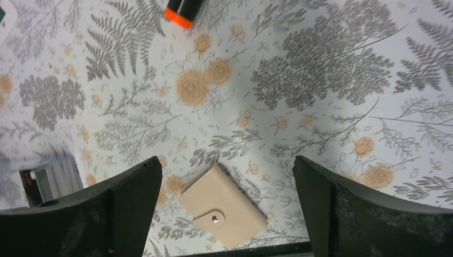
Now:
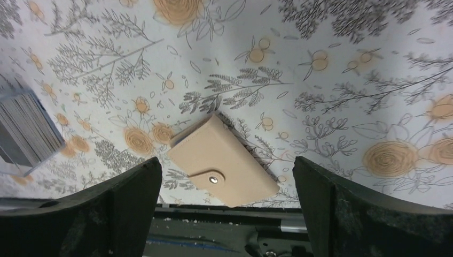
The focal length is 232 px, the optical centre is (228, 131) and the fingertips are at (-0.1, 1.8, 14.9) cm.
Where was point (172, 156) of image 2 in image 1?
[182, 200]
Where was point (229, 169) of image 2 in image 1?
[228, 208]
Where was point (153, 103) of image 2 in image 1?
[170, 159]
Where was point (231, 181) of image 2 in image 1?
[230, 218]
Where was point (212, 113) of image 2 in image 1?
[214, 164]
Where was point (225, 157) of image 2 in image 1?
[224, 197]
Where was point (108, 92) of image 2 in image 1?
[135, 153]
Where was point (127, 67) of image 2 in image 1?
[154, 134]
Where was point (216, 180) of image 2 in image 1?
[217, 219]
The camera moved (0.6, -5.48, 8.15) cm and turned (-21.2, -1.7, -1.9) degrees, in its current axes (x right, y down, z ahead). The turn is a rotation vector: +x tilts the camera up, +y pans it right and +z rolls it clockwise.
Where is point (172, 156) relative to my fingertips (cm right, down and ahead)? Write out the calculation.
In image 1: (182, 200)
Lens distortion: small
Without the rotation = (182, 200) rotated by (21.2, 1.7, 1.9) degrees = (190, 111)
Shift in y = 111 − 156 = -45 px
Pixels from centre = 111 − 131 = -20 px
Depth = (focal length × move down − pixels from centre × move ahead) ÷ shift = (232 × (-5.48) − (-20) × 8.15) ÷ (-45) = (-1271.36 − (-163)) ÷ (-45) = -1108.36 ÷ (-45) = 24.6 cm
Right of the camera = (x − centre x) × depth ÷ focal length = (172 − 228) × 24.6 ÷ 232 = -5.9 cm
Down from the camera = (y − centre y) × depth ÷ focal length = (156 − 131) × 24.6 ÷ 232 = 2.7 cm
Offset = (right, down, depth) − fingertips = (-5.9, 2.7, 24.6) − (-0.1, 1.8, 14.9) = (-5.8, 0.9, 9.7) cm
If I closed now, would that point be between the fingertips? no
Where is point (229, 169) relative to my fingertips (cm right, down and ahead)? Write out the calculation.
In image 1: (228, 208)
Lens distortion: small
Without the rotation = (228, 208) rotated by (21.2, 1.7, 1.9) degrees = (234, 120)
Shift in y = 120 − 169 = -49 px
Pixels from centre = 120 − 131 = -11 px
Depth = (focal length × move down − pixels from centre × move ahead) ÷ shift = (232 × (-5.48) − (-11) × 8.15) ÷ (-49) = (-1271.36 − (-89.65)) ÷ (-49) = -1181.71 ÷ (-49) = 24.1 cm
Right of the camera = (x − centre x) × depth ÷ focal length = (229 − 228) × 24.1 ÷ 232 = 0.1 cm
Down from the camera = (y − centre y) × depth ÷ focal length = (169 − 131) × 24.1 ÷ 232 = 3.9 cm
Offset = (right, down, depth) − fingertips = (0.1, 3.9, 24.1) − (-0.1, 1.8, 14.9) = (0.2, 2.1, 9.2) cm
If I closed now, would that point be between the fingertips? no
